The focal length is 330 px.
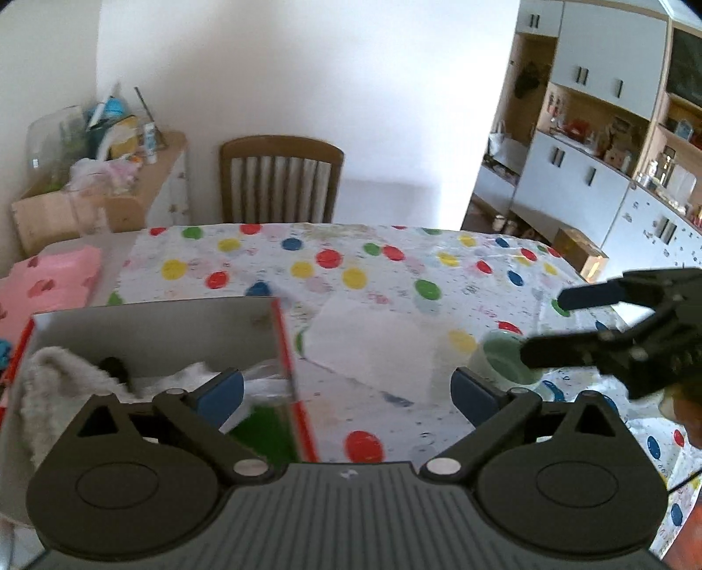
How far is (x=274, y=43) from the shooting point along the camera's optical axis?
33.63 inches

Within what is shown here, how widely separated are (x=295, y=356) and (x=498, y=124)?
10.654ft

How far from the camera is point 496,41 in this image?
98.6 cm

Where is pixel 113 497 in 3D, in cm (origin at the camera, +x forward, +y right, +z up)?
(4.1, -4.4, -3.9)

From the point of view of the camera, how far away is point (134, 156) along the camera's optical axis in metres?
0.700

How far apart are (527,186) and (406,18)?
6.455 ft

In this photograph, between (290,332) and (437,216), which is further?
(437,216)

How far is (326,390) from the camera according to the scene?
0.356 meters

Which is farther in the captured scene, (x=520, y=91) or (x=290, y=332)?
(x=520, y=91)

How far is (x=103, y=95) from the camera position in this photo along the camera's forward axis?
0.743 metres

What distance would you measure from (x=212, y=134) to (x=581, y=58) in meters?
2.549

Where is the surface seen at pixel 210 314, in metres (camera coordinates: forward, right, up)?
(0.294, -0.131, -0.020)

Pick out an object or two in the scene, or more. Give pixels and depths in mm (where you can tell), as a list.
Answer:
- red box [288,350]
- white translucent soft block [373,346]: 416 mm
- dotted tablecloth [351,262]: 551 mm
- cluttered low cabinet [109,175]: 530 mm
- pink folded cloth [52,276]
- wooden chair [281,179]: 1169 mm

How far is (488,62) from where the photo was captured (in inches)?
41.38

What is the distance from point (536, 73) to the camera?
219.1 cm

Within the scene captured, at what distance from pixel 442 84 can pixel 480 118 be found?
0.256 m

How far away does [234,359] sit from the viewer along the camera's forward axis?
33.5 centimetres

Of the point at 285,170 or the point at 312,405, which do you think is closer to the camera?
the point at 312,405
